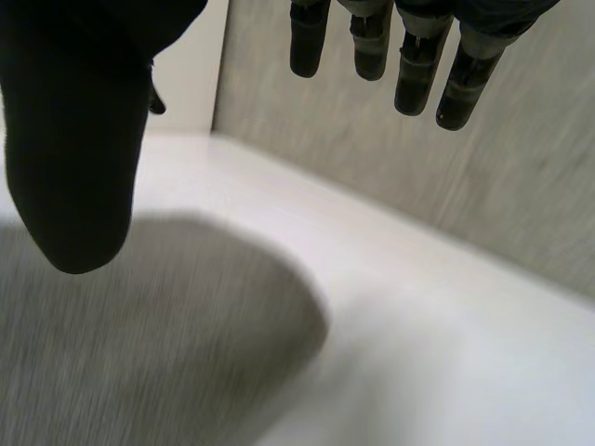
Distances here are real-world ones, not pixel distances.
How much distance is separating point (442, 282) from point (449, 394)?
0.588 feet

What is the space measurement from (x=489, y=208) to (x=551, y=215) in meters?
0.077

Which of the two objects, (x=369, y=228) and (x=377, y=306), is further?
(x=369, y=228)

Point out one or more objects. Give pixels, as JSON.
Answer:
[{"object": "towel", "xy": [140, 344]}]

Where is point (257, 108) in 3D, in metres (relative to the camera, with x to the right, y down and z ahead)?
(-0.078, -0.242, 0.793)

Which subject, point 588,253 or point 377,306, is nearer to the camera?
point 377,306

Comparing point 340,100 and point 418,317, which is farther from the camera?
point 340,100

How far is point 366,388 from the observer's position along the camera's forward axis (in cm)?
25.3

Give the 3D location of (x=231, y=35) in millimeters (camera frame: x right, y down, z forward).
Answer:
(-140, -408, 807)

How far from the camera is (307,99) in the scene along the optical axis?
0.707 m

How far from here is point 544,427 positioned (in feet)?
0.832

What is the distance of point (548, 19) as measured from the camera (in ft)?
1.493

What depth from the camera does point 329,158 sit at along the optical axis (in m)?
0.697

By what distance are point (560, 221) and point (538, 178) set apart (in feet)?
0.206

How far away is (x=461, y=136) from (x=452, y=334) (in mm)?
327

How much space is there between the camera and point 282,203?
1.770 ft

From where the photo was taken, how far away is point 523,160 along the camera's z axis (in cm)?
49.7

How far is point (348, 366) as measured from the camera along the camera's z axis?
26.9 cm
